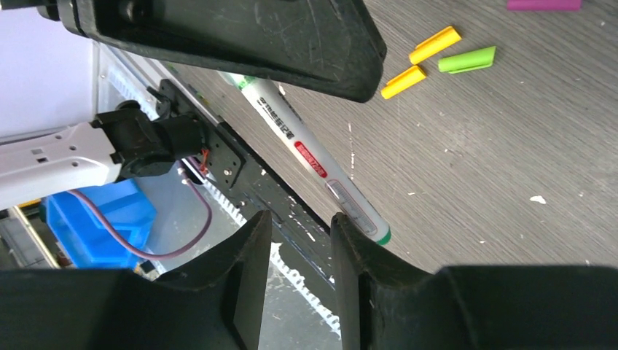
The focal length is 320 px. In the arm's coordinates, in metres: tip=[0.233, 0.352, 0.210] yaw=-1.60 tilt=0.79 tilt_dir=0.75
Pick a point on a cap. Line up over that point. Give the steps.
Cap: pixel (447, 36)
Spot straight below the gripper: (421, 140)
Error right in the image ≈ 0.015 m
Error up in the image ≈ 0.089 m
Image right, in the arm's axes = (cos(yaw), sin(yaw)) = (cos(-1.60), sin(-1.60)) = (-0.029, -1.000)
Image up, in the arm's axes = (-sin(yaw), cos(yaw)) = (1.000, -0.029)
Move = error right × image right + error up × image up = 0.015 × (-0.029, -1.000) + 0.089 × (1.000, -0.029) = (0.089, -0.018) m
Target = tip + move = (0.233, 0.352) + (0.089, -0.018) = (0.322, 0.334) m
Distance to move = √(0.089² + (-0.018)²) = 0.091 m
Already lined up (within 0.02 m)? 0.091 ≥ 0.02, so no
